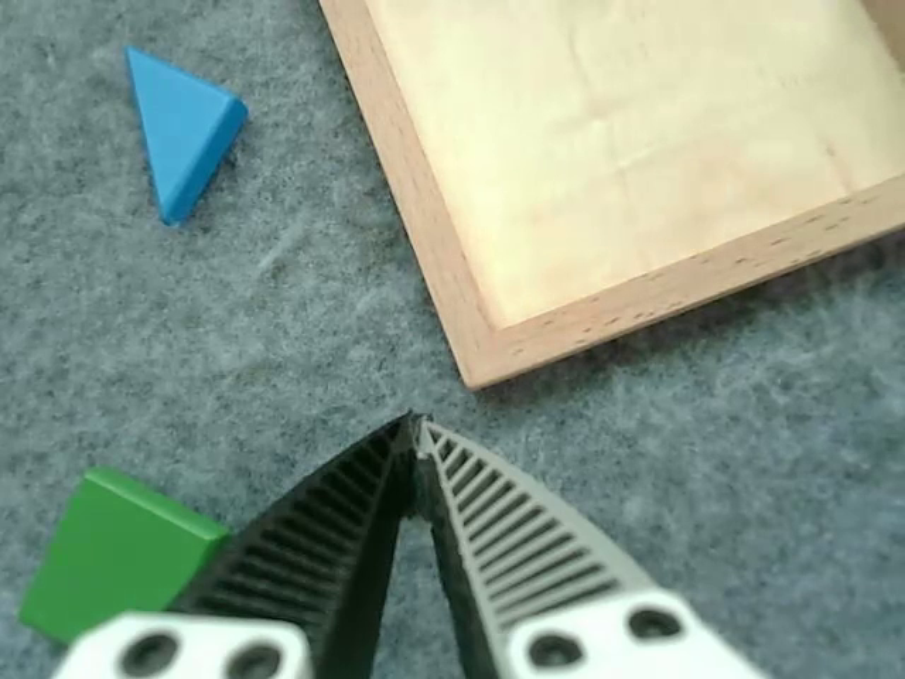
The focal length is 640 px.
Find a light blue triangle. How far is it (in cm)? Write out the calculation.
Pixel: (180, 123)
Opposite edges: (145, 137), (246, 116)
Apparent size = √((246 − 145)² + (137 − 116)²) = 103 px
Physical size ≈ 2.4 cm
Depth = focal length × physical size / apparent size = 640 × 2.4 / 103 = 14.9 cm
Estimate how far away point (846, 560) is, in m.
0.12
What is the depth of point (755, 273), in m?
0.13
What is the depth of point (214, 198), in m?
0.15
